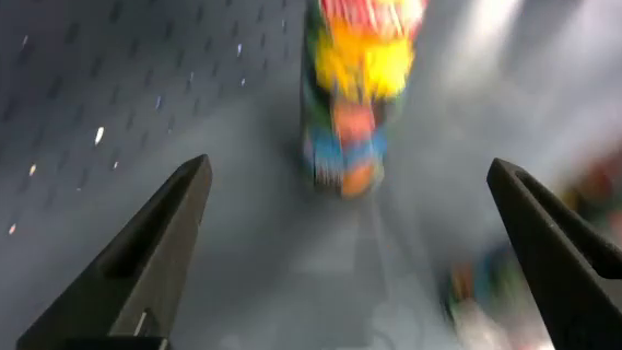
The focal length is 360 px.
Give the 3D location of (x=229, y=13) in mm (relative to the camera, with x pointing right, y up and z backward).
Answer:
(-64, 125, -281)

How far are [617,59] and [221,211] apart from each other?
1.358 ft

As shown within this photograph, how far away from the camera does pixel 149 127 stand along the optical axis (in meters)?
0.29

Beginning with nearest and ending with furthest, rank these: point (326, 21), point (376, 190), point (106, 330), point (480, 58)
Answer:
point (106, 330) < point (326, 21) < point (376, 190) < point (480, 58)

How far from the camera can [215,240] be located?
0.26 m

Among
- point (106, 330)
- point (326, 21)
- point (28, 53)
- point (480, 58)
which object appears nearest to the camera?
point (106, 330)

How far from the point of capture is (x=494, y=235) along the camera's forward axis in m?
0.25

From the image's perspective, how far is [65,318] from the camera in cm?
6.8

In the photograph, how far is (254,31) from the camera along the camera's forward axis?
1.004ft

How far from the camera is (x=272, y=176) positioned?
0.928ft

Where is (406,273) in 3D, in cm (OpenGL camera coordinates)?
(6.4, -6.7, -23.6)

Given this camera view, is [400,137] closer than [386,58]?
No

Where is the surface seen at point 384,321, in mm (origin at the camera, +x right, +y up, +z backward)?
(46, -92, -220)

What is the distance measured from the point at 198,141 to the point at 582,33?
1.354ft

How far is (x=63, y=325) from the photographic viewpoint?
2.63 inches

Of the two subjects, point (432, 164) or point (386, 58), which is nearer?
point (386, 58)

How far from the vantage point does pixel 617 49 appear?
36.0cm

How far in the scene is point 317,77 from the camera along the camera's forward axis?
0.625 ft

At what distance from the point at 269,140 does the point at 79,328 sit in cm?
24.4

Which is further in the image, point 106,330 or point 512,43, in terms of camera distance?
point 512,43

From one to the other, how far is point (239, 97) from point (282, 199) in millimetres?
115

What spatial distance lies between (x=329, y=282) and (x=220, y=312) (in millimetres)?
73

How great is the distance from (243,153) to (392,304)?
0.539ft
